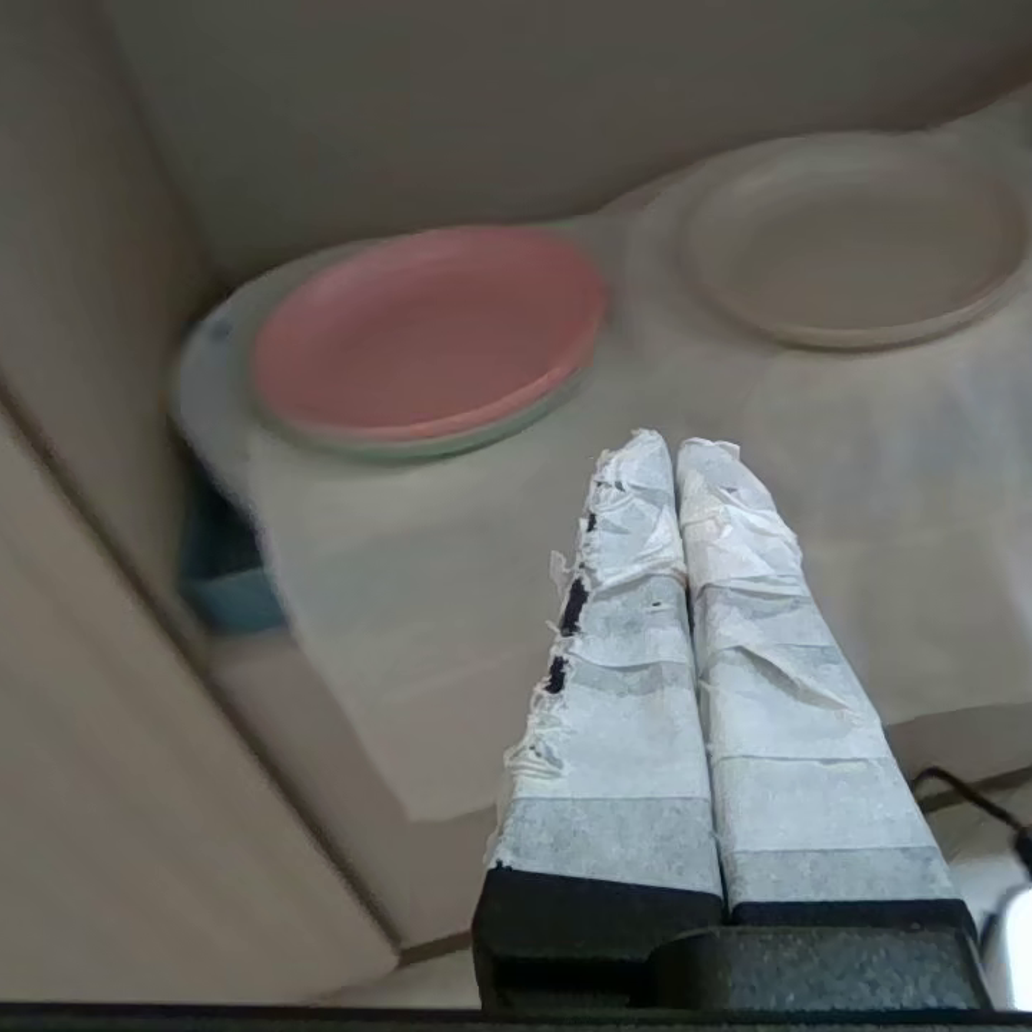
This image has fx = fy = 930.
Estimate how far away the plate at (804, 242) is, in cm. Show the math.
Actual size ≈ 19.9 cm
Endpoints: (684, 242), (1029, 242)
Apparent size = 1029 - 684 = 345 px
Distance from the camera = focal length * actual size / apparent size = 930 * 19.9 / 345 = 53.6 cm
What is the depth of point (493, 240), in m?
0.571
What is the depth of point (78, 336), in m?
0.416
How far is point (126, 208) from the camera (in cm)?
53.6
